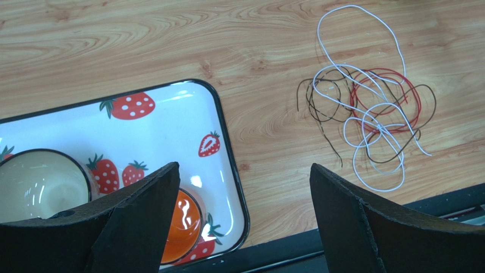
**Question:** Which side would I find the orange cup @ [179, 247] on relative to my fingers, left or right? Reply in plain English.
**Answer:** Relative to the end effector, the orange cup @ [179, 247] falls on the left.

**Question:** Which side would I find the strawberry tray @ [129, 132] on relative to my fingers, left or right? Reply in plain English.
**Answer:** Relative to the end effector, the strawberry tray @ [129, 132] falls on the left.

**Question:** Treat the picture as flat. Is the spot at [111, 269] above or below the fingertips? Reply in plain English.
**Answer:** The spot at [111, 269] appears below the fingertips in the picture.

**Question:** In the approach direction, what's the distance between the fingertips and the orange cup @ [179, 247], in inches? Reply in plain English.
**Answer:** Ignoring sideways offset, the orange cup @ [179, 247] is ahead of the fingertips along the gripper's axis by 0.2 in.

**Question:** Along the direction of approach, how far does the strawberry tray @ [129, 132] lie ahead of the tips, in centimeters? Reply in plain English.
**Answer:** The forward offset of the strawberry tray @ [129, 132] from the gripper's fingertips along the gripper's axis is 16.6 cm.

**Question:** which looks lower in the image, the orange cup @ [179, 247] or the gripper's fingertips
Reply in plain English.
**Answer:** In the image, the orange cup @ [179, 247] appears lower than the gripper's fingertips.

